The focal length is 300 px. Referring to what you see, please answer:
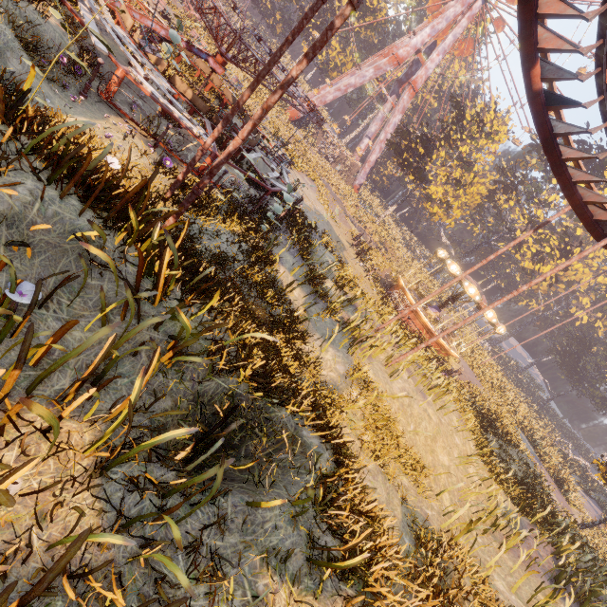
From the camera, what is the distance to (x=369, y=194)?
2800 inches

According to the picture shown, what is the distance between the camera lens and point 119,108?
9.25m

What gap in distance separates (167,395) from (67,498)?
4.44ft

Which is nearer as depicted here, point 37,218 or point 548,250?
point 37,218

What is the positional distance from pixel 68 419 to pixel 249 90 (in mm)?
7114

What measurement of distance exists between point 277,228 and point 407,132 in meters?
32.4

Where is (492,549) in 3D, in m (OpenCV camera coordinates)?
(6.09, 7.92, 9.77)

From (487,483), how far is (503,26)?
188ft

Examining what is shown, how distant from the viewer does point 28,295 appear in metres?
2.93

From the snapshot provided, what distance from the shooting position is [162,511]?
2973mm

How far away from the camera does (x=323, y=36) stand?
473cm

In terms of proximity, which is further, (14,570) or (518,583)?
(518,583)

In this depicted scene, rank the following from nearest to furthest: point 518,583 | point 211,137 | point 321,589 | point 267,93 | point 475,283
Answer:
point 321,589 → point 211,137 → point 518,583 → point 475,283 → point 267,93

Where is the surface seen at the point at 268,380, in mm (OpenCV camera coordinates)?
(-558, 1247, 4895)

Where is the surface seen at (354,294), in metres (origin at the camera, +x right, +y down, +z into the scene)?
(2.67, -0.47, 15.97)

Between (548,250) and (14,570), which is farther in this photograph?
(548,250)

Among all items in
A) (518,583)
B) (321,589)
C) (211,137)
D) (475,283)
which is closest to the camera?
(321,589)

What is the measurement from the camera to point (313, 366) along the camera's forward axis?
9.47 meters

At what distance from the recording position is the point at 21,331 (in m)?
3.11

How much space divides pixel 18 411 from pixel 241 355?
2.68 metres

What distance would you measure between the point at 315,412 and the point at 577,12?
30.2 ft

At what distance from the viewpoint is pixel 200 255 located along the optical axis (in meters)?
7.03

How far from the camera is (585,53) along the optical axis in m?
6.49
